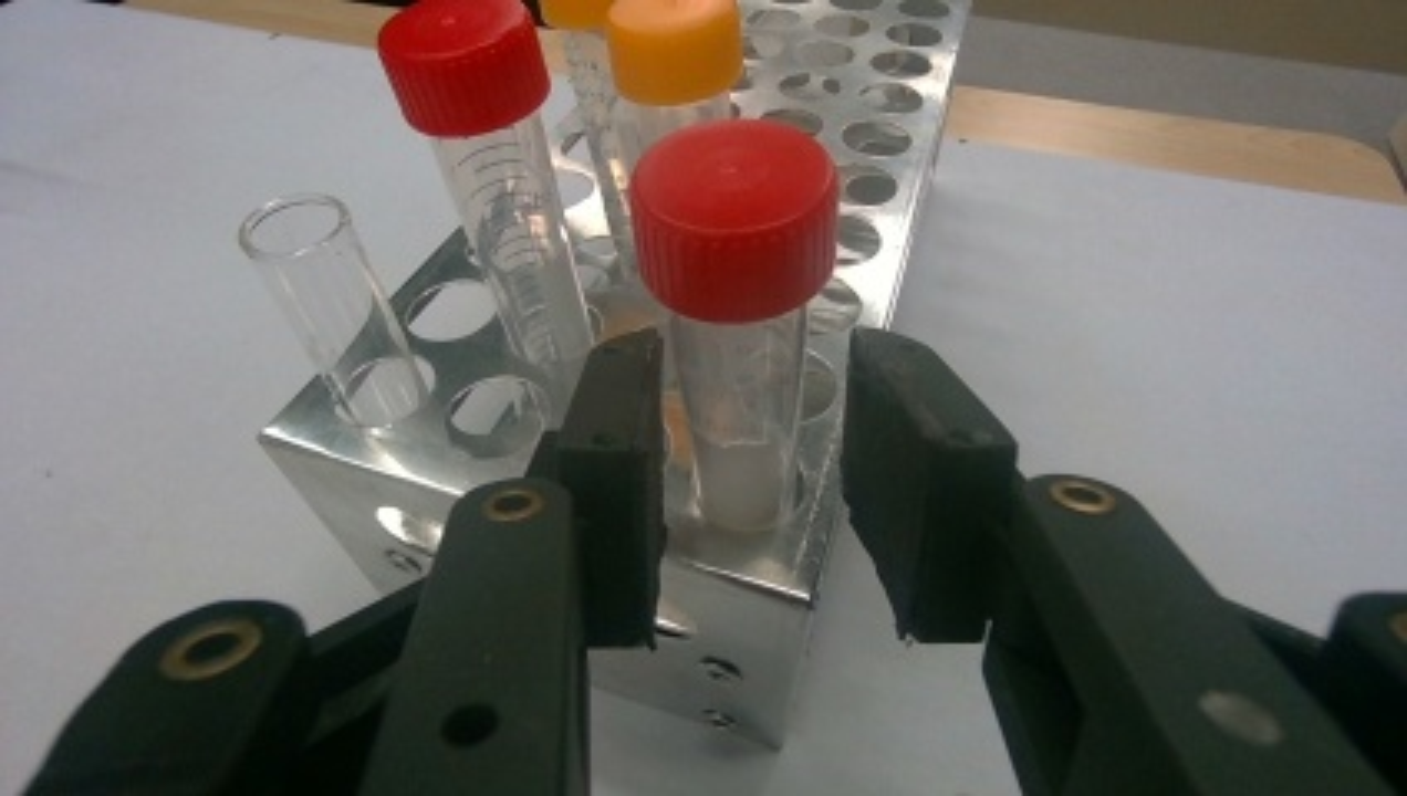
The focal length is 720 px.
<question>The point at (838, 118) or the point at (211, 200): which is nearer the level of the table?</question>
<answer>point at (211, 200)</answer>
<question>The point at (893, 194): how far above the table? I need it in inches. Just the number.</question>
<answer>3</answer>
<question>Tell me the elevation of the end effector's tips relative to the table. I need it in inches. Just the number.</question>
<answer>3</answer>
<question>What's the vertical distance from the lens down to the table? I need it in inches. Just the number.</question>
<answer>7</answer>
